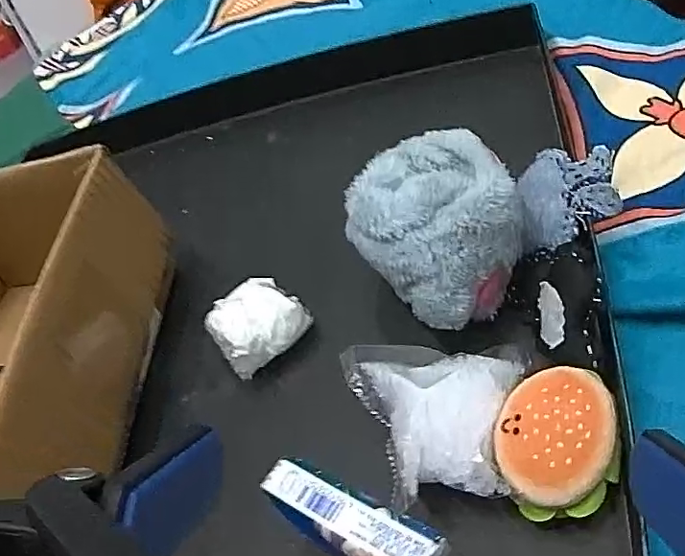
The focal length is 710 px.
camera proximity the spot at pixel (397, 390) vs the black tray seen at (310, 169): spot at pixel (397, 390)
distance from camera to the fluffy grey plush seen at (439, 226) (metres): 0.303
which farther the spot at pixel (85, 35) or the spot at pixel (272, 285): spot at pixel (85, 35)
